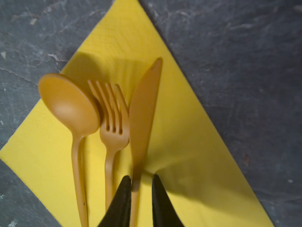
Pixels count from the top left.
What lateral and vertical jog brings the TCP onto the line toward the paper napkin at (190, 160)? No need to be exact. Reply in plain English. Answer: The planar move that aligns the end effector with the paper napkin at (190, 160) is 3 centimetres to the right and 2 centimetres up.
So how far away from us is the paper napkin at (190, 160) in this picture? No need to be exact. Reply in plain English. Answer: The paper napkin at (190, 160) has a depth from the camera of 8 centimetres.
